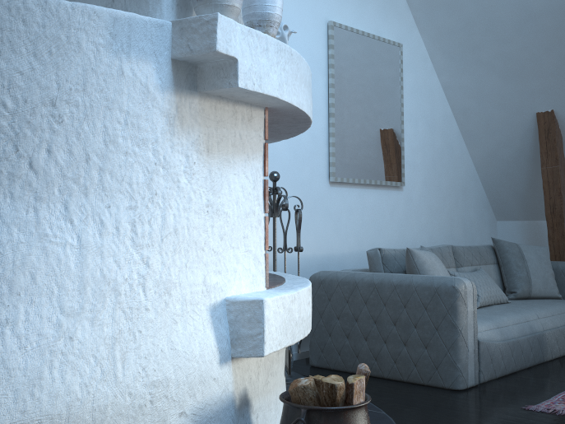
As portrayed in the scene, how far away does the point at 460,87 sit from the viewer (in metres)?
6.48

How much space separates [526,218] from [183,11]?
5383 millimetres

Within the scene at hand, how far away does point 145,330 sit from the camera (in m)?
2.25

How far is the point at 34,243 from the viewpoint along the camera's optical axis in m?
2.06

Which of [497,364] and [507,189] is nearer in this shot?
[497,364]

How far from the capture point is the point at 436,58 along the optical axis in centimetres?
640

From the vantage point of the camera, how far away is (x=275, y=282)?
3143mm

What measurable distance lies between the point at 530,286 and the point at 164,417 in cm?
403

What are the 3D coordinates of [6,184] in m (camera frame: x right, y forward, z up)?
(-0.79, 2.07, 0.08)

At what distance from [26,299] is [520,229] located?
5.97 meters

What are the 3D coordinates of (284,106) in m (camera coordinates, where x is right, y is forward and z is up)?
(0.01, 2.85, 0.41)

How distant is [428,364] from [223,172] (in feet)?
6.93

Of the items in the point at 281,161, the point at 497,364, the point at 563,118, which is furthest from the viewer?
the point at 563,118

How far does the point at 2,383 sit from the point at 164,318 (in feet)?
1.89

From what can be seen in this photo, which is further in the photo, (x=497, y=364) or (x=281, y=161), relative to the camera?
(x=281, y=161)

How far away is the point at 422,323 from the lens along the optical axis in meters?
4.20

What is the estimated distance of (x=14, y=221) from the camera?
2056mm

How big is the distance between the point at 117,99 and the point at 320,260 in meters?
3.14

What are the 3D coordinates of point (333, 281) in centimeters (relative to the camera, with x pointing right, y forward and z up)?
(32, 464, -44)

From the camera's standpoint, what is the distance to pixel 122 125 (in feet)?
7.49

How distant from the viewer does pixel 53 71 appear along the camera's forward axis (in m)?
2.15

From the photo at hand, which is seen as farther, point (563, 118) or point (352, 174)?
point (563, 118)

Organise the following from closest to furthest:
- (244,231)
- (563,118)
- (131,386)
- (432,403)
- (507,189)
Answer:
(131,386) → (244,231) → (432,403) → (563,118) → (507,189)
